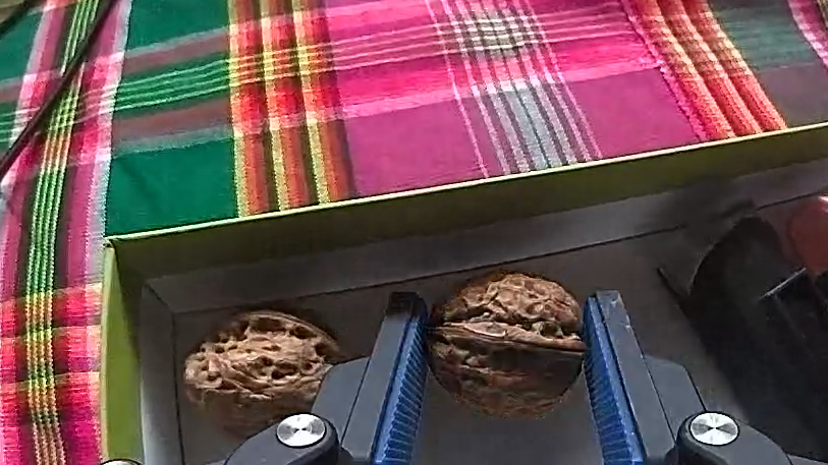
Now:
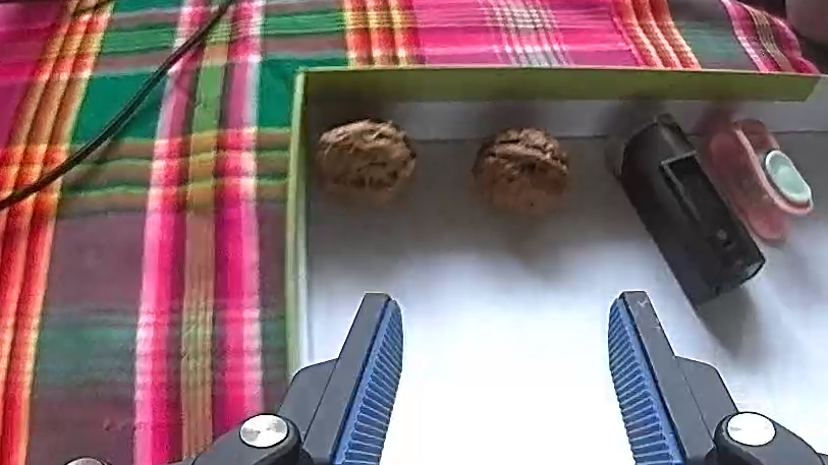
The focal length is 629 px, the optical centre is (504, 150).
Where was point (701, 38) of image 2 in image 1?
[752, 33]
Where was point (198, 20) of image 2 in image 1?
[41, 95]
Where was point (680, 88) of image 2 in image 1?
[753, 159]
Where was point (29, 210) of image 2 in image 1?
out of view
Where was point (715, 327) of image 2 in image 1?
out of view
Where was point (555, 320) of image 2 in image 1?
out of view
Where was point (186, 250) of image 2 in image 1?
out of view
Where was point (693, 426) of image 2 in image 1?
on the gripper
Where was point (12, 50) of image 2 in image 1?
out of view
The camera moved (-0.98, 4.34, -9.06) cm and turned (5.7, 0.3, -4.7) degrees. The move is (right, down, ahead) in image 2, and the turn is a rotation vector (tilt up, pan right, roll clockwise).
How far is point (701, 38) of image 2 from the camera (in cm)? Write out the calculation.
Same point in image 1: (752, 33)
Lens distortion: too large to triangulate
Depth by eye ≈ 30.1 cm
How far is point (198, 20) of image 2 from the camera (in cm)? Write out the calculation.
Same point in image 1: (41, 95)
Lens distortion: too large to triangulate
Depth by eye ≈ 24.7 cm
